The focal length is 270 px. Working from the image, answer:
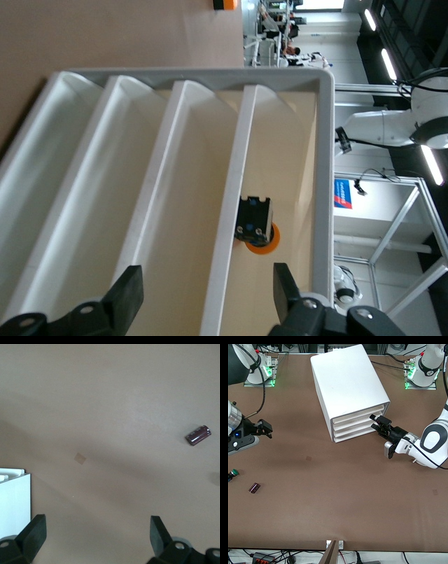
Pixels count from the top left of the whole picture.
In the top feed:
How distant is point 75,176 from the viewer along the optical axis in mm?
221

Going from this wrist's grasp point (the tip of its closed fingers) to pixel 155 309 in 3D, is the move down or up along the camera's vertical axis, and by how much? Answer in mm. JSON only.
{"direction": "down", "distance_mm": 49}

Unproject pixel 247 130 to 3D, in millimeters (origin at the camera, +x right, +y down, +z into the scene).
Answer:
(18, -33, 224)

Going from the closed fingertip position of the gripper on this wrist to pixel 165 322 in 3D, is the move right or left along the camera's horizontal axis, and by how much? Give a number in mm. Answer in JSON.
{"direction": "left", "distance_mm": 41}

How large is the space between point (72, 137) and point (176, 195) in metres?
0.137

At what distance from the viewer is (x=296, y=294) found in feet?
0.389

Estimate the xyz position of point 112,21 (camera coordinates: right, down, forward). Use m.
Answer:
(-0.158, -0.208, 0.374)

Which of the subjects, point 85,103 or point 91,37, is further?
point 91,37

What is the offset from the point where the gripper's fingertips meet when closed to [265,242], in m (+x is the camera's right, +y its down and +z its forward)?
(0.043, -0.003, 0.059)

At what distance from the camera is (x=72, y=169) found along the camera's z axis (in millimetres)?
223

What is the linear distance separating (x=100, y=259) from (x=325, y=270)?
199mm

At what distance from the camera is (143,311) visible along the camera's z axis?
0.671 feet

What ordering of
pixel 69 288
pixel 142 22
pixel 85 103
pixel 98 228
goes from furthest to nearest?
1. pixel 142 22
2. pixel 85 103
3. pixel 98 228
4. pixel 69 288

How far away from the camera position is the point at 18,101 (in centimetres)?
25.4

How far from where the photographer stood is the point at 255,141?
1.012ft

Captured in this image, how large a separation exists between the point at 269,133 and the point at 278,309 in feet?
0.631

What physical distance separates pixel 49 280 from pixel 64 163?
4.86 inches

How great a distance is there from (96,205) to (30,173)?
2.80 inches

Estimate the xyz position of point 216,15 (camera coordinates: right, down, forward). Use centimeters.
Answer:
(-3.3, -49.5, 85.8)

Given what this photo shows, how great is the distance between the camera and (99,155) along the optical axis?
0.805 feet

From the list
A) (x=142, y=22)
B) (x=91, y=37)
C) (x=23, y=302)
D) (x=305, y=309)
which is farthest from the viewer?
(x=142, y=22)

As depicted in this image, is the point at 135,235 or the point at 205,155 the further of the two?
the point at 205,155

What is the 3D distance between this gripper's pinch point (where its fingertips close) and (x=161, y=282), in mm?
82

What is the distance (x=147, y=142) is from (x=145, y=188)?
119 mm

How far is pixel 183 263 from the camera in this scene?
26.5cm

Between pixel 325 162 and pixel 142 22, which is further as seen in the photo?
pixel 142 22

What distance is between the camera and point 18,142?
243 mm
